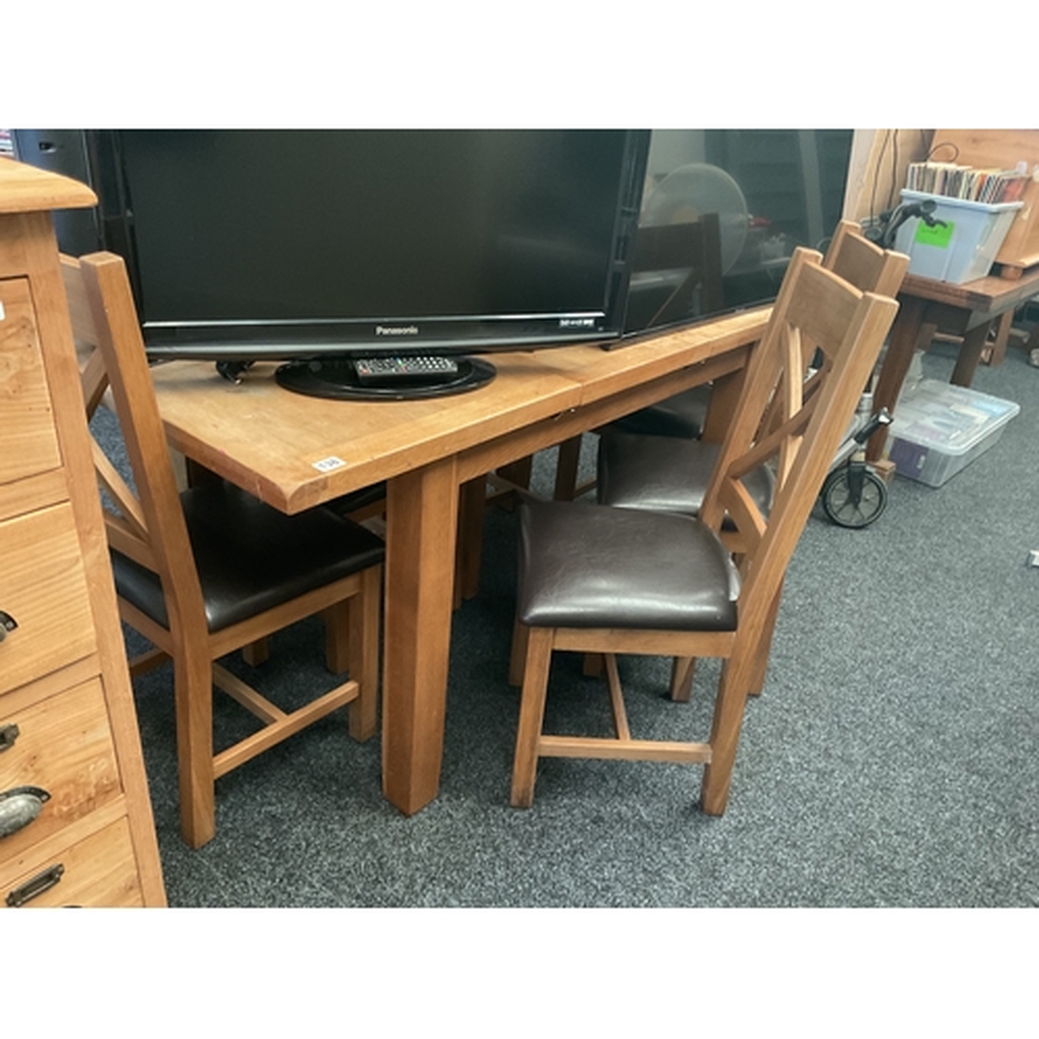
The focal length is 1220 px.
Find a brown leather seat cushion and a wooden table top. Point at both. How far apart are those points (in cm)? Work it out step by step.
Brown leather seat cushion: pixel (252, 555), depth ~ 217.2 cm
Wooden table top: pixel (402, 433), depth ~ 198.2 cm
Difference in the image plane ~ 35.1 cm
Depth difference = 217.2 - 198.2 = 19.0 cm
Total distance = sqrt(difference in the image plane**2 + depth difference**2) = sqrt(35.1**2 + 19.0**2) = 39.9 cm
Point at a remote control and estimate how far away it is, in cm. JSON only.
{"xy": [402, 370], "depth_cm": 215.5}
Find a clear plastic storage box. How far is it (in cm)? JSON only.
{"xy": [944, 429], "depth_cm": 404.4}
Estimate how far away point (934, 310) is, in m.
3.626
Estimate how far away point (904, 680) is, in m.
2.827
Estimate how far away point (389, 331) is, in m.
2.153
